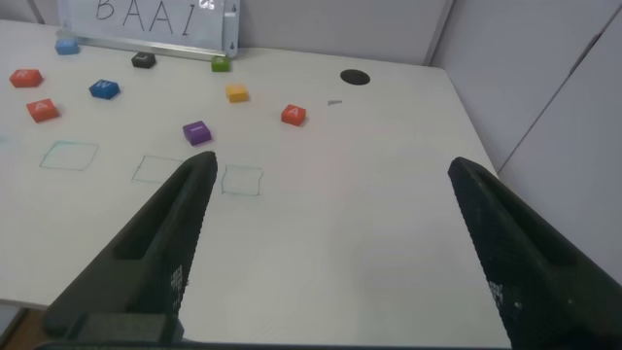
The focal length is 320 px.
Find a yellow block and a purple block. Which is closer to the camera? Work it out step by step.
Yellow block: at (236, 88), depth ~ 52.3 cm
Purple block: at (197, 132), depth ~ 44.0 cm
Depths: 44.0 < 52.3
Answer: purple block
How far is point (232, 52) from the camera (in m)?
0.61
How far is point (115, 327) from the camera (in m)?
0.06
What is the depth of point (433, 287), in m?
0.33
